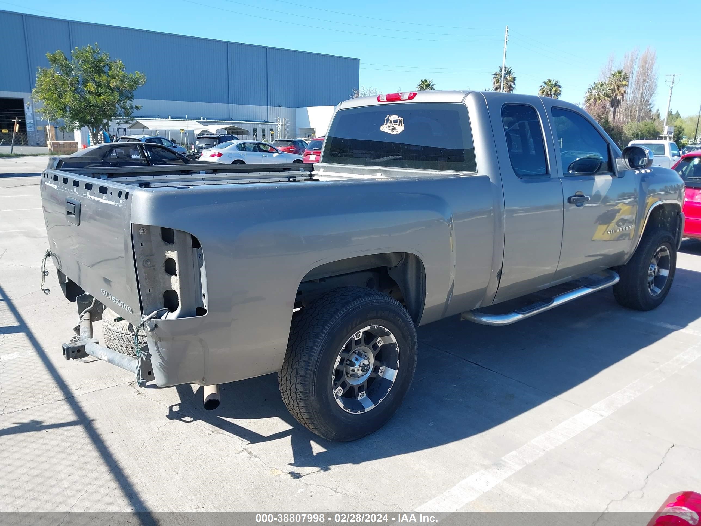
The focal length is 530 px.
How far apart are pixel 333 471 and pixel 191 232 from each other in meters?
1.60

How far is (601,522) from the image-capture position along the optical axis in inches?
106

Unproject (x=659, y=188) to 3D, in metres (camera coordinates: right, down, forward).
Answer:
(3.24, -0.78, 5.52)

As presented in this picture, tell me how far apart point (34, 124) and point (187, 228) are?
5862 centimetres

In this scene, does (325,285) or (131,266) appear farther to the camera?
(325,285)

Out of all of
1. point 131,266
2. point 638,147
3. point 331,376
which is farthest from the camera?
point 638,147

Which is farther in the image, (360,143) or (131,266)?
(360,143)

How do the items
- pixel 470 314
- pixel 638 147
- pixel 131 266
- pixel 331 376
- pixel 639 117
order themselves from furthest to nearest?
1. pixel 639 117
2. pixel 638 147
3. pixel 470 314
4. pixel 331 376
5. pixel 131 266

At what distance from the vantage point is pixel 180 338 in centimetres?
257

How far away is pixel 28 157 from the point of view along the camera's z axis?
38906 mm

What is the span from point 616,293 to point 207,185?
468cm

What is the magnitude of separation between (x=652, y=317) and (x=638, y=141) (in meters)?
17.9

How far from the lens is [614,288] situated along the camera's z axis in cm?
591

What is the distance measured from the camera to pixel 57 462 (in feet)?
10.2

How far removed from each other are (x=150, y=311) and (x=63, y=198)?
1352 mm

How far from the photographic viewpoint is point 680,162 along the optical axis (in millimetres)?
9664

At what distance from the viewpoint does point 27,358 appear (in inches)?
176

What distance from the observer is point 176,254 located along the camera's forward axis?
2.54 metres

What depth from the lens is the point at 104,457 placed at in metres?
3.15

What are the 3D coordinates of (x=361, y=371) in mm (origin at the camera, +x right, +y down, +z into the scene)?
(71, 681, 3312)

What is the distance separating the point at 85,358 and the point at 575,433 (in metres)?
3.59

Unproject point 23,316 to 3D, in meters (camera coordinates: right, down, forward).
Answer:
(-3.40, 0.55, 5.49)

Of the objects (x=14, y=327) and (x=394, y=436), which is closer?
(x=394, y=436)
